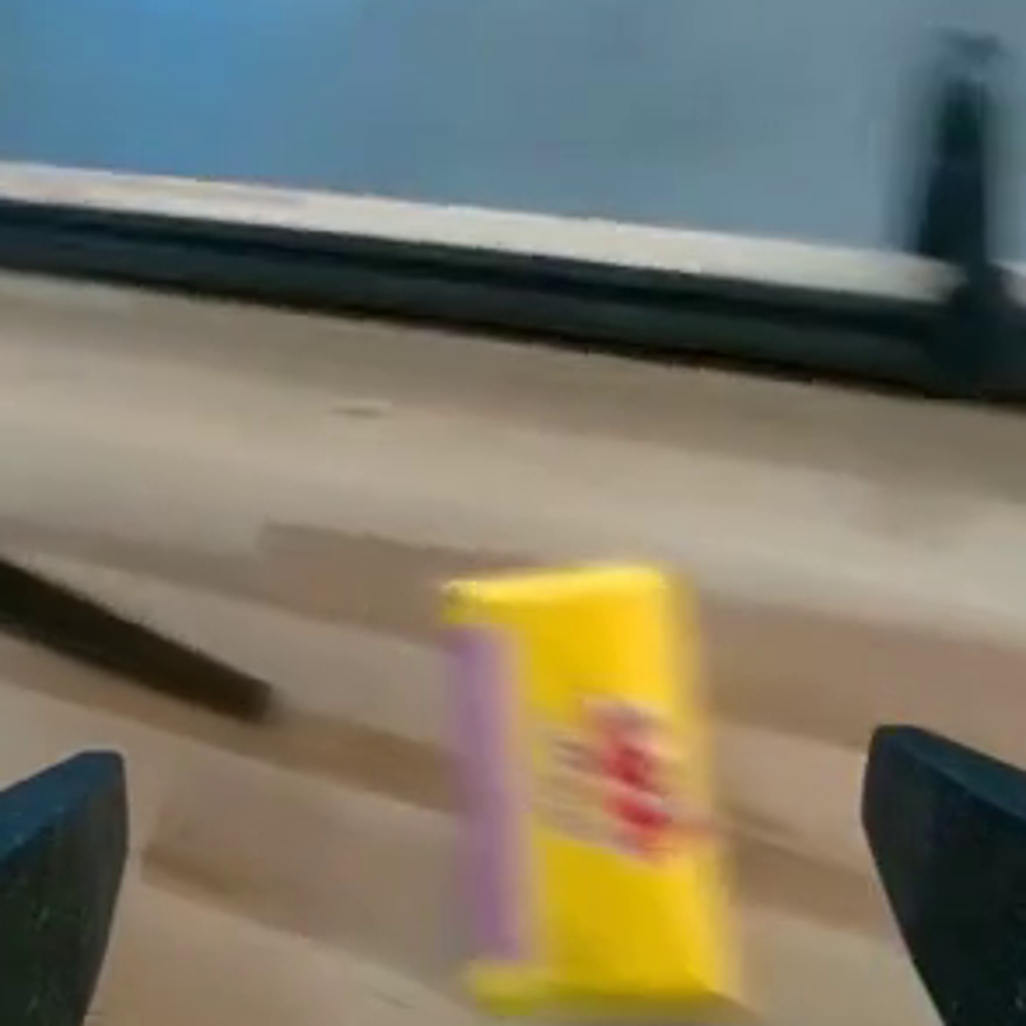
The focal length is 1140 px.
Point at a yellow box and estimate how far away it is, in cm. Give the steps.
Position in the image: (593, 793)
Edge pixels: (576, 569), (606, 1005)
Size in pixels = √((606 − 576)² + (1005 − 569)²) = 437 px
True size ≈ 7.2 cm
Distance from the camera = focal length × true size / size in pixels = 1140 × 7.2 / 437 = 18.8 cm
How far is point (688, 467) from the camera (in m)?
0.326
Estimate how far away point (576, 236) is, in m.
0.350
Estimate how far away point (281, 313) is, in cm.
38.0
